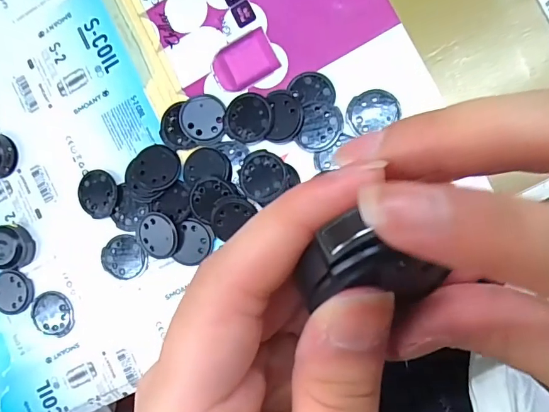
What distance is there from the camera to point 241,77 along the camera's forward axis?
0.874ft

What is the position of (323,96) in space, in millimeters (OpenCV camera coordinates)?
(29, -65, 255)

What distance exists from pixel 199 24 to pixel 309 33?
0.070 m

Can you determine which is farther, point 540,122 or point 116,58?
point 116,58

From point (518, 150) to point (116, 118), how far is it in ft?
0.834

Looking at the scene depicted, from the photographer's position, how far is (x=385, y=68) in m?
0.252

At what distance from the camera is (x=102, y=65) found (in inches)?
11.15

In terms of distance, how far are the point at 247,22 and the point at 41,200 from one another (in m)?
0.178

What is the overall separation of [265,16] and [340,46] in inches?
1.96

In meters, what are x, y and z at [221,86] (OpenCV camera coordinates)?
(-0.033, -0.074, 0.268)

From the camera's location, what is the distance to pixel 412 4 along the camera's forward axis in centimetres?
24.8

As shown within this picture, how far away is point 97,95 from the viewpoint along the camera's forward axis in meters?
0.283

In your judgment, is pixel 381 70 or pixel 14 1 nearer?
pixel 381 70

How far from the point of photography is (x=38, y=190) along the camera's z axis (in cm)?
29.1

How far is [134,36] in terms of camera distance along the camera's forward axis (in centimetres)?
28.0

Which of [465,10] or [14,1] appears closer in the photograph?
[465,10]

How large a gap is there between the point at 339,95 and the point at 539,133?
7.37 inches

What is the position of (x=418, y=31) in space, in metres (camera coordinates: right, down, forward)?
(0.083, -0.100, 0.248)

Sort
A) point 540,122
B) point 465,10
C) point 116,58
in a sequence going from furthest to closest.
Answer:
point 116,58 > point 465,10 > point 540,122

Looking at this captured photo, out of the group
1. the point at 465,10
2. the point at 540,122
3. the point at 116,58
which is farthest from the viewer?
the point at 116,58

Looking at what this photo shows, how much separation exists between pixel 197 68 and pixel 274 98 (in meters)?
0.054

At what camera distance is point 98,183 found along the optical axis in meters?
0.276

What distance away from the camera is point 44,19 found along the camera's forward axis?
29.2 cm
